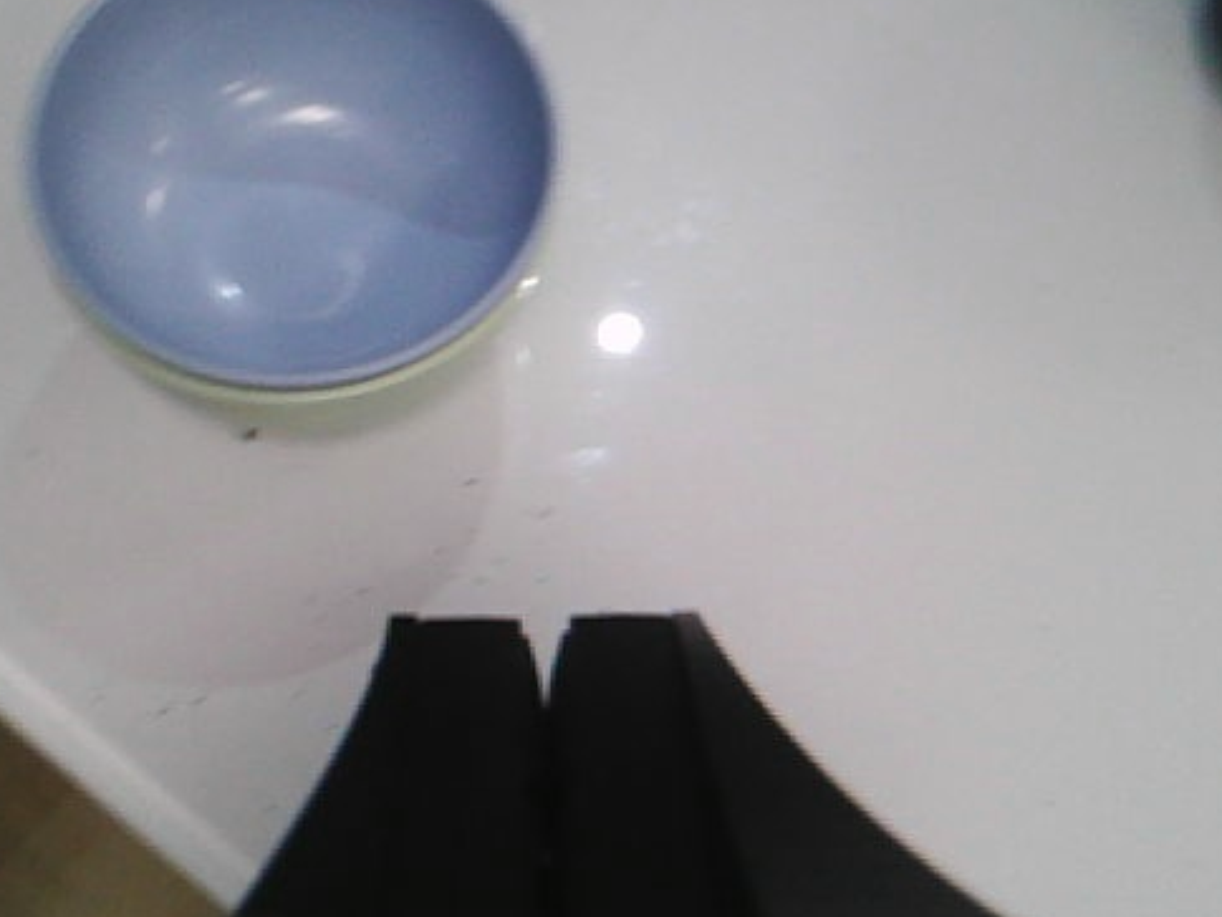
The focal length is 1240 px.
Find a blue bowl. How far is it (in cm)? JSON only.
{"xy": [291, 137], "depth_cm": 37.7}
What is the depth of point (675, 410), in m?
0.372
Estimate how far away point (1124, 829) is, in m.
0.317
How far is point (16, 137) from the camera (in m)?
0.410
